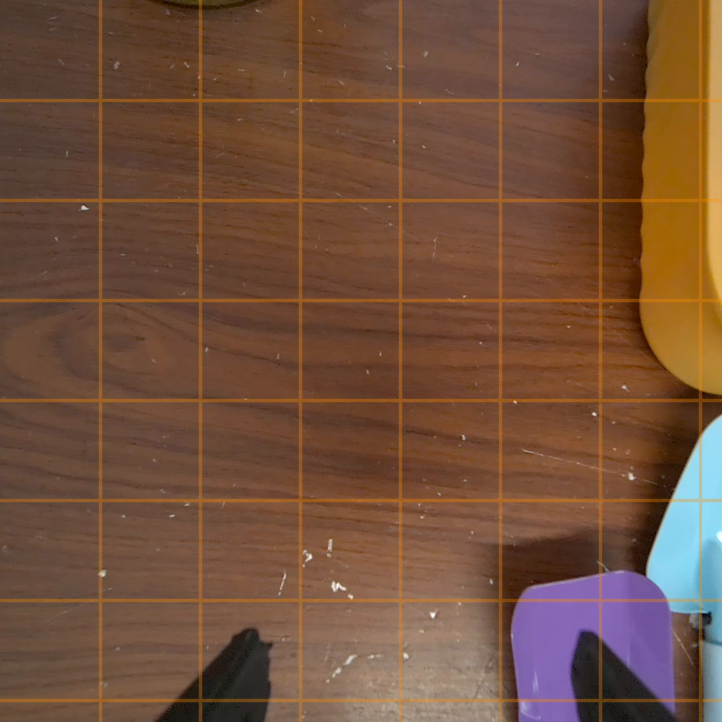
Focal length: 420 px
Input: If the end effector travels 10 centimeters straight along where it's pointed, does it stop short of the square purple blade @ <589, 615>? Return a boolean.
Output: false
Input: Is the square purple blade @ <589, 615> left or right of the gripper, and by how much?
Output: right by 7.5 centimeters
